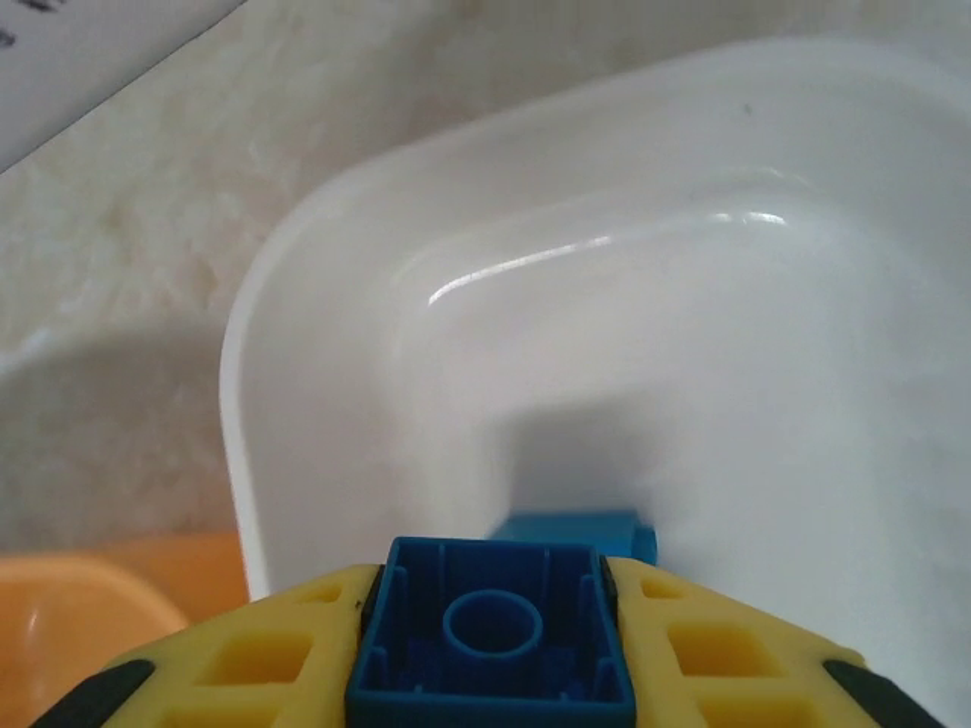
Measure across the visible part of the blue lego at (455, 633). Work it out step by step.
Physical span ≈ 3.0 cm
Opposite edges: (364, 633), (616, 633)
Span in pixels = 616 − 364 = 252 px
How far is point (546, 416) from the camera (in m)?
0.177
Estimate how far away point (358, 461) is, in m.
0.170
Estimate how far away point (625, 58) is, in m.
0.173
